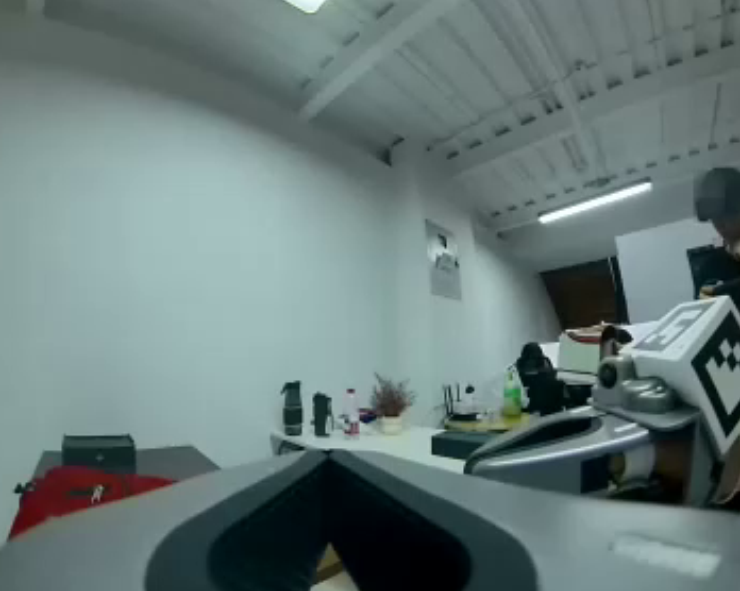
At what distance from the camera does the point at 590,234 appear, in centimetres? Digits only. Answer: 396.0
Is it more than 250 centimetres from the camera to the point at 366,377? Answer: no
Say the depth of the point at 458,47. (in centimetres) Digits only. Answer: 162.9
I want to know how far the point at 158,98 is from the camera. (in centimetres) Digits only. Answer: 116.9
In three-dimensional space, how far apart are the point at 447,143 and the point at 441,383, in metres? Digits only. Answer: 1.907
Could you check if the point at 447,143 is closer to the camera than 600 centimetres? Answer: yes
